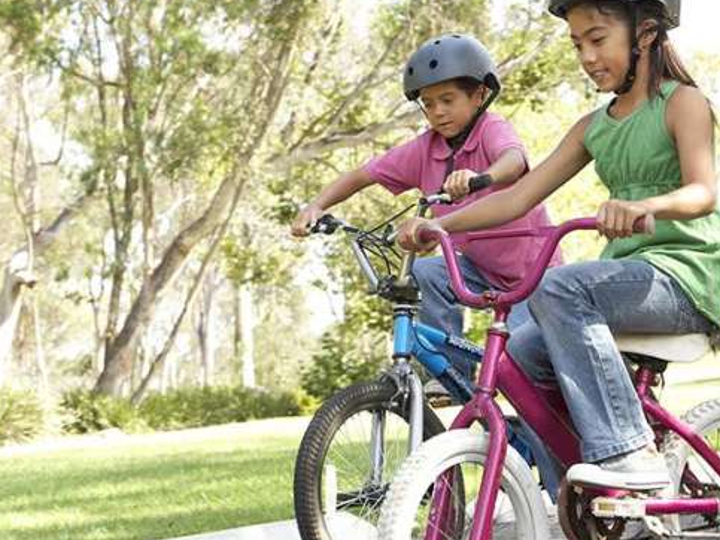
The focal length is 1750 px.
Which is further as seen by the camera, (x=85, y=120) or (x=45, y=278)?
(x=45, y=278)

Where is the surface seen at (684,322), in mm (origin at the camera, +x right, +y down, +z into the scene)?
(865, 141, 4630)

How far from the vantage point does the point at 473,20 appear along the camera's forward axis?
26.8 m

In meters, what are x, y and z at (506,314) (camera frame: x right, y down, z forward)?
(0.38, 0.12, 4.56)

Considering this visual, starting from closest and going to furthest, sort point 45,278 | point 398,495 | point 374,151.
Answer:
point 398,495
point 374,151
point 45,278

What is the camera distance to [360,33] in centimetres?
2718

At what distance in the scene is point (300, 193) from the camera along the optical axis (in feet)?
103

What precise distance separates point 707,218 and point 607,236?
542mm

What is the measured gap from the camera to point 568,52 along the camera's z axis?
27.3 meters

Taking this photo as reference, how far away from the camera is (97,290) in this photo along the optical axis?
33980 mm

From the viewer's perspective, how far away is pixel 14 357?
3295 cm

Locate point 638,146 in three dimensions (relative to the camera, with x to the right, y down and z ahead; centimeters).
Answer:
(76, -33, 474)

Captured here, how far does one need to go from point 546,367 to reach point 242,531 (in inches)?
120

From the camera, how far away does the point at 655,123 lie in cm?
471

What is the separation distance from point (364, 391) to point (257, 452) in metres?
8.72

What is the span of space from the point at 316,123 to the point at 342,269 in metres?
4.13

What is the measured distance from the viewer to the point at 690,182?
455 cm

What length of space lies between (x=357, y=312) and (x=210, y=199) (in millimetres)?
3876

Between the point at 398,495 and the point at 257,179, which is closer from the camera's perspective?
the point at 398,495

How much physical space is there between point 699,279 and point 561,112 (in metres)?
28.5

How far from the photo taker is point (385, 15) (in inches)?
1061

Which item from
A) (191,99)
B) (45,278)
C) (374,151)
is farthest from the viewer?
(45,278)

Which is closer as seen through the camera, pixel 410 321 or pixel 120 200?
pixel 410 321
